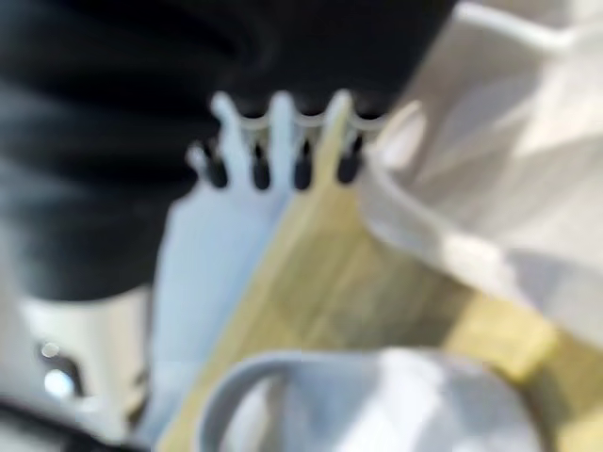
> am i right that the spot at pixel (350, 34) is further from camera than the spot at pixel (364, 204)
no
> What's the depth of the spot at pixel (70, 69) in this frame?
about 4.5 centimeters
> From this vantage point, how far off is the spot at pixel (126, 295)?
about 7.7 centimeters
